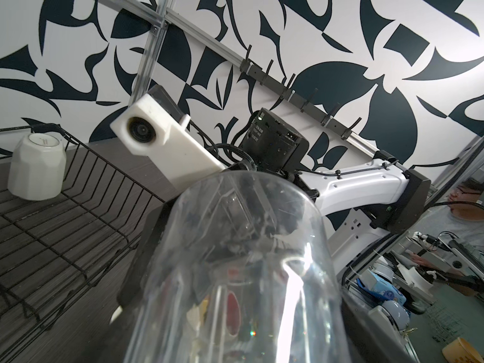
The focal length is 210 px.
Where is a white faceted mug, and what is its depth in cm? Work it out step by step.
Position in the image: (38, 157)
Endpoints: (32, 200), (43, 133)
Apparent span = sqrt((43 - 32)**2 + (200 - 133)**2) = 68 px
Actual span ~ 12.8 cm
Distance = focal length * actual span / apparent span = 210 * 12.8 / 68 = 39.5 cm
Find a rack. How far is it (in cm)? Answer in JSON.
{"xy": [25, 255], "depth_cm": 37.6}
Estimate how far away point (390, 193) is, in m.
0.34
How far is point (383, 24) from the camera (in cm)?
58.1
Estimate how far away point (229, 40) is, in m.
0.69
